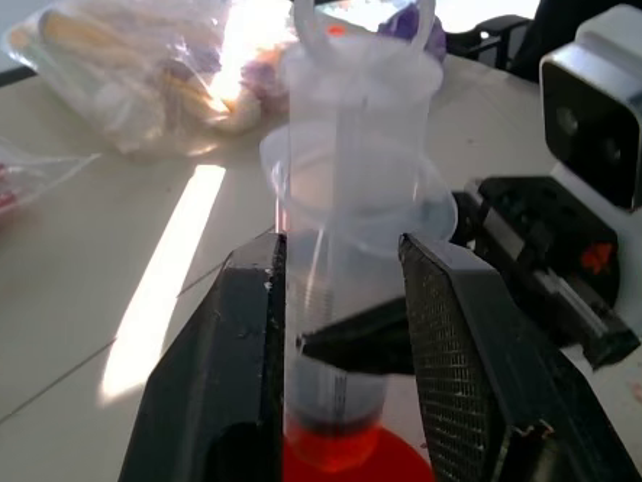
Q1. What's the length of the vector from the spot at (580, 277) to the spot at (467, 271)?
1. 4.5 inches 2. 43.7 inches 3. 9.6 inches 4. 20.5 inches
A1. 1

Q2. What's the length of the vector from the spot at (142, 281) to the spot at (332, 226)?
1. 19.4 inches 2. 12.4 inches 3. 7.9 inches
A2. 2

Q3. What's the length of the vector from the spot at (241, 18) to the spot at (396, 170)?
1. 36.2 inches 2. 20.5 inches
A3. 2

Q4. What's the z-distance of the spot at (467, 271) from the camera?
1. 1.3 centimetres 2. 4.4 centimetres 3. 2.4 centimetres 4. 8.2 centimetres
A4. 4

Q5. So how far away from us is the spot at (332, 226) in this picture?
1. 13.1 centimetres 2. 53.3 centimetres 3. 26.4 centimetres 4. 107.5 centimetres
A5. 1

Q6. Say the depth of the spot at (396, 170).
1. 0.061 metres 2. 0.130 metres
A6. 2

